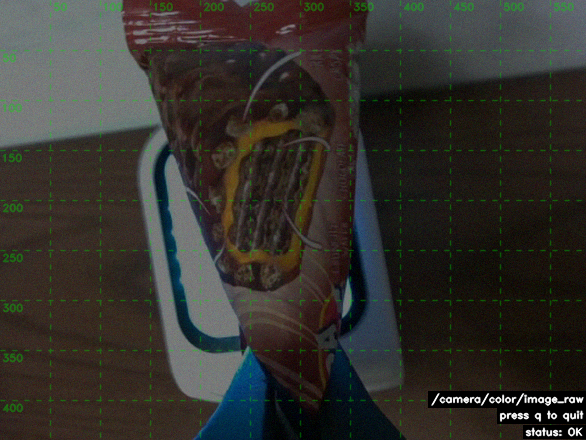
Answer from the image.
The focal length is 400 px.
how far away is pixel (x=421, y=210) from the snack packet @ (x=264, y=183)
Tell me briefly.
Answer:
Approximately 17.3 centimeters.
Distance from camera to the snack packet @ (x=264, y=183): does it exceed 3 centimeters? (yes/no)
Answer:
yes
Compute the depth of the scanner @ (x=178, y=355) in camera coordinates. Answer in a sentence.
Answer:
It's 15.3 centimeters away.
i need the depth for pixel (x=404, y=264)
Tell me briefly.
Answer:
21.1 centimeters from the camera.
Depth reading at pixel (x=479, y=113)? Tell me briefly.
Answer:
22.9 centimeters, roughly.
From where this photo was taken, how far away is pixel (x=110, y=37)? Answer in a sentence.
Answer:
It's about 18.5 centimeters away.
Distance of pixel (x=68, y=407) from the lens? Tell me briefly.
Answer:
About 22.3 centimeters.
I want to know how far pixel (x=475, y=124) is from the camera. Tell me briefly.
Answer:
Roughly 22.7 centimeters from the viewpoint.
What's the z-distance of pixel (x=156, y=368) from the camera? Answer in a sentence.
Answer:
It's about 22.0 centimeters away.
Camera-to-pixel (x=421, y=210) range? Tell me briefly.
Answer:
Roughly 21.8 centimeters from the viewpoint.
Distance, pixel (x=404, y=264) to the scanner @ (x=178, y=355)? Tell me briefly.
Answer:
Roughly 12.2 centimeters in a straight line.
